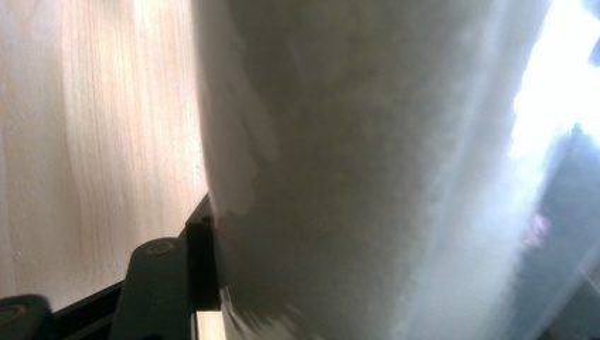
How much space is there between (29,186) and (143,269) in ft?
0.28

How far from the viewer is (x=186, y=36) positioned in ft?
0.61

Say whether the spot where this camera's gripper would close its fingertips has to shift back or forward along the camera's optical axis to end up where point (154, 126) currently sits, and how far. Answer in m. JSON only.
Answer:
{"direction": "forward", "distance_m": 0.050}

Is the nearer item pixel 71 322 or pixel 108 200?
pixel 71 322

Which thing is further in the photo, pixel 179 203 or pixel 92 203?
pixel 179 203

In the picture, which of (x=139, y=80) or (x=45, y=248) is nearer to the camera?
(x=45, y=248)

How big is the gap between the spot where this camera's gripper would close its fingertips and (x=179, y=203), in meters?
0.10

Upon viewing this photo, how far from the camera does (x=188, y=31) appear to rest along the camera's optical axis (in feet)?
0.61

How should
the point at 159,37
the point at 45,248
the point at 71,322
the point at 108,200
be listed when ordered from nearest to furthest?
the point at 71,322 → the point at 45,248 → the point at 108,200 → the point at 159,37

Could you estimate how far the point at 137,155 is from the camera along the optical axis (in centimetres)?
15.2

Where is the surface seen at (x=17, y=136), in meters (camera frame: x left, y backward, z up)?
(0.102, -0.110, 0.012)

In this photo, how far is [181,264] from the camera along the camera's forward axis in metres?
0.07

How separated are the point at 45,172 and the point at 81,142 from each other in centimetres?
1.8

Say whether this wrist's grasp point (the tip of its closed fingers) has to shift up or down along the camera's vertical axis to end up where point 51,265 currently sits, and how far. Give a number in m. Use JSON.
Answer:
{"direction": "down", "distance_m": 0.030}

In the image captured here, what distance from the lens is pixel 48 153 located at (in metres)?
0.12

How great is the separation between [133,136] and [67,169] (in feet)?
0.11

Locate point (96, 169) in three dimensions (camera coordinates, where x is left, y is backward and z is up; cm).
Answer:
(8.9, -13.4, 0.0)

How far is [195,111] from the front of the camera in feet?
0.62

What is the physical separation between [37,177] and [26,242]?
24 mm

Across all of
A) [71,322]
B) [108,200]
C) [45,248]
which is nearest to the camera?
[71,322]

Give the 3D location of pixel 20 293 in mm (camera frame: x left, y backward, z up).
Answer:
(99, -108, -44)

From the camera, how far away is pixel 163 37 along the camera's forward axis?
170 millimetres

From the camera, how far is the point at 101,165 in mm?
136

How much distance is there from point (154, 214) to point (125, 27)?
9.4cm

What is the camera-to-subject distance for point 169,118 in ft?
0.56

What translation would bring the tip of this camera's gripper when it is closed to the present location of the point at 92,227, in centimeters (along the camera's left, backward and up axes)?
(9.8, -1.9, -1.8)

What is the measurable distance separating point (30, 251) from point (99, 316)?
0.07 metres
